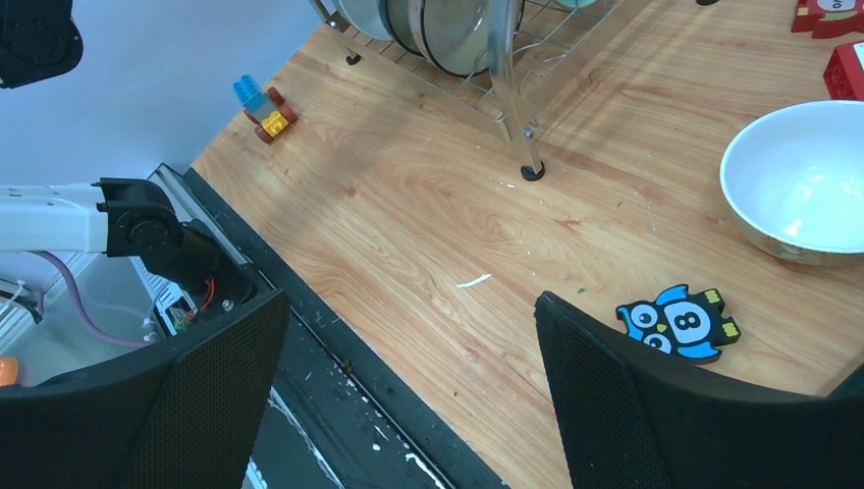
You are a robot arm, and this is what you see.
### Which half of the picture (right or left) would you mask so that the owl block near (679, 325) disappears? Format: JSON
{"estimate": "right"}

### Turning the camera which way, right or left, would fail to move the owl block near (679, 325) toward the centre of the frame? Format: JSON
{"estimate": "left"}

